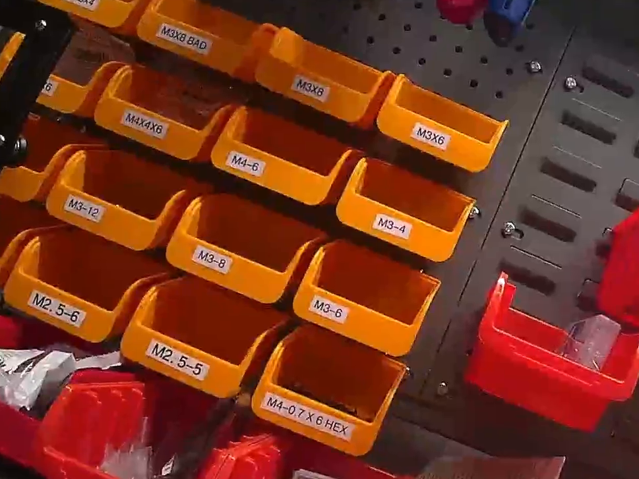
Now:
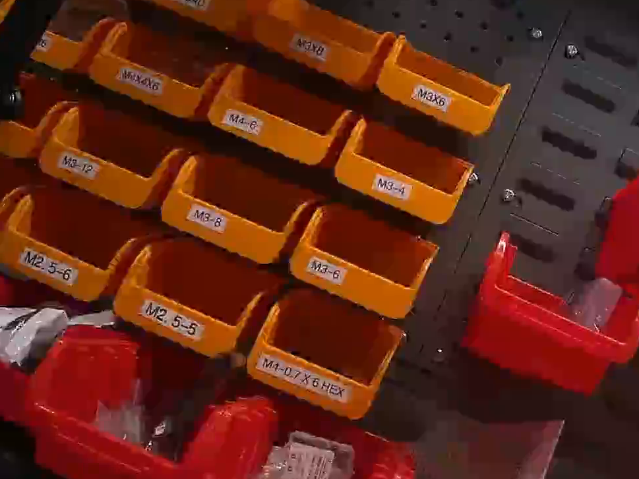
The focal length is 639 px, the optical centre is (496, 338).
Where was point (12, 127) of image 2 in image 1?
[19, 172]
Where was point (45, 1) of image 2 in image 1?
[47, 49]
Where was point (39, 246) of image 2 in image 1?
[47, 288]
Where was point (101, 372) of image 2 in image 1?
[109, 415]
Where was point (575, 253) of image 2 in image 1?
[577, 284]
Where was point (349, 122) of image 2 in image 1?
[350, 162]
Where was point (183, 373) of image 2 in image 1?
[189, 414]
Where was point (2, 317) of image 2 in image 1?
[12, 360]
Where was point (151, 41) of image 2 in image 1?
[154, 83]
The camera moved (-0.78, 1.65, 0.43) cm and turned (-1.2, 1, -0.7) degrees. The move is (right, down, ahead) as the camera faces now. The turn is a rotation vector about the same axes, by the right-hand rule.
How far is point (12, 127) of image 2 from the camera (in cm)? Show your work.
Match in image 1: (19, 172)
Lens distortion: too large to triangulate
Depth by eye ~ 42.7 cm
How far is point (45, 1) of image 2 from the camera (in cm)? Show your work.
Match in image 1: (47, 49)
Lens distortion: too large to triangulate
Depth by eye ~ 37.8 cm
